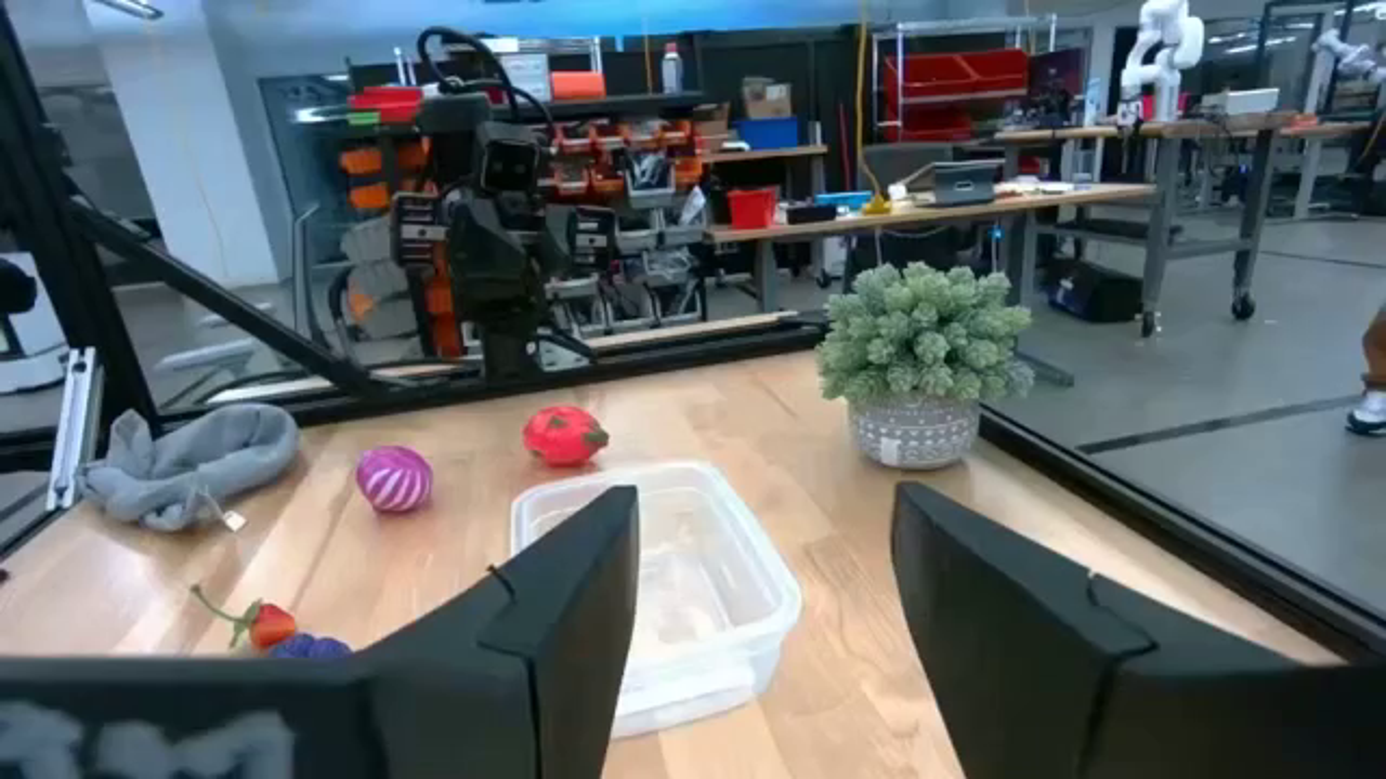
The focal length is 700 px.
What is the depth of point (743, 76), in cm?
395.5
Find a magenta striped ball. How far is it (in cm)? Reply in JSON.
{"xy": [393, 468], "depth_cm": 49.8}
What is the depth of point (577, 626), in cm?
7.1
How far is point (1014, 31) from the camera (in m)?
4.10
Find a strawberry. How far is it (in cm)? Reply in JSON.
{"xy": [267, 619], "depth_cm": 37.7}
